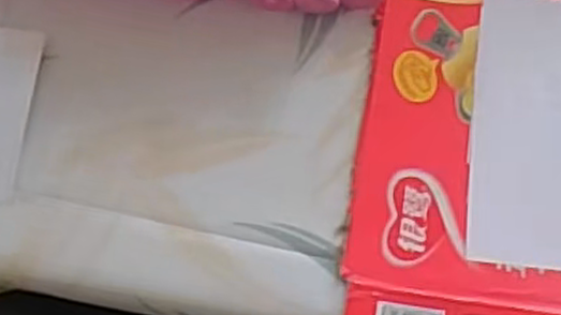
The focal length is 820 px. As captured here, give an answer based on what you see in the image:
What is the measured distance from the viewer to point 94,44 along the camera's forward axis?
51.6 centimetres

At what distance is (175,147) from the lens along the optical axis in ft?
1.645

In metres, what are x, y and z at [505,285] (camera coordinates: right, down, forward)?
(0.128, 0.073, 0.459)

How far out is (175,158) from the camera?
499 millimetres

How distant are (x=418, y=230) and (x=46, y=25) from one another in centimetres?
26.1

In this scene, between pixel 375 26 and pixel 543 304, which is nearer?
pixel 543 304

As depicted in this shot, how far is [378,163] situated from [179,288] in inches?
5.32

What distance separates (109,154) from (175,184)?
43 millimetres

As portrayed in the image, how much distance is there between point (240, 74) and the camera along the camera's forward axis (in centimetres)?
51.6

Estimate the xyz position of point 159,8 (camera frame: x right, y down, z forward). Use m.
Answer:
(-0.076, -0.095, 0.527)

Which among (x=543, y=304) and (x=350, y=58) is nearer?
(x=543, y=304)

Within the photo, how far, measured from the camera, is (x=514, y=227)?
46.9 cm

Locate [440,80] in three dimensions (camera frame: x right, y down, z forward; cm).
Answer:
(9.9, -4.8, 50.0)

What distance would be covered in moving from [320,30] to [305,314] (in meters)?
0.178

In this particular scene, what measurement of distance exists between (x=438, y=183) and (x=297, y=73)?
112 millimetres

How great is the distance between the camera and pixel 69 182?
0.495 m

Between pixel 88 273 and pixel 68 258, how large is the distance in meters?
0.015

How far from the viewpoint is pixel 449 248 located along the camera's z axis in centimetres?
46.8

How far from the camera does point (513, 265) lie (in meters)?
0.462

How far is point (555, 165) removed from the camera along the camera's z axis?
0.478m
